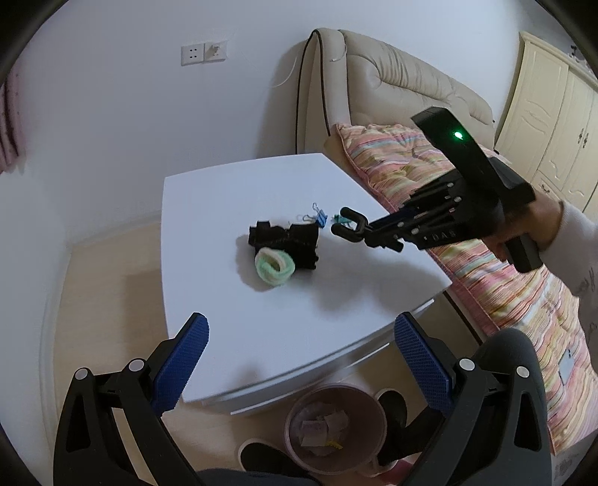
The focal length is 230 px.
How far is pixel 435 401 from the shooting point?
0.06 m

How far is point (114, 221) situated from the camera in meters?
0.83

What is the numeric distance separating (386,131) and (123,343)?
117.1cm

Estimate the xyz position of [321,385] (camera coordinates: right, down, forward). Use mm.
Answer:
(41, 271, 416)

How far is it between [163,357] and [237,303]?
15.1 cm

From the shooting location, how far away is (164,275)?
232 mm

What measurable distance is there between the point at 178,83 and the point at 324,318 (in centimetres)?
92.3

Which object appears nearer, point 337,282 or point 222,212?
point 337,282

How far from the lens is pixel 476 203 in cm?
14.1

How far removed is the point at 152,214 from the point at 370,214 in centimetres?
100.8

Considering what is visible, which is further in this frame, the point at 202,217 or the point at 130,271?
the point at 130,271

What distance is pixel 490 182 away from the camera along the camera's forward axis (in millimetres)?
127

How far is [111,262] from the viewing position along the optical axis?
0.78 metres

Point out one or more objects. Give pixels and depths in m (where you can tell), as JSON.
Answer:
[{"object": "round pinkish bin", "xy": [335, 426], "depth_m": 0.465}, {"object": "soft pale green ring", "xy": [275, 265]}, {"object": "table", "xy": [232, 209], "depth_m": 0.321}, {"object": "striped quilt", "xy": [486, 262], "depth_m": 0.408}]

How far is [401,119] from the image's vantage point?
0.74 meters

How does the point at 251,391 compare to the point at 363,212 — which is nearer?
the point at 251,391

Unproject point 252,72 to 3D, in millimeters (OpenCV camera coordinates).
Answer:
(-193, -709, 681)

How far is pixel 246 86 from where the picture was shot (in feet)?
2.35
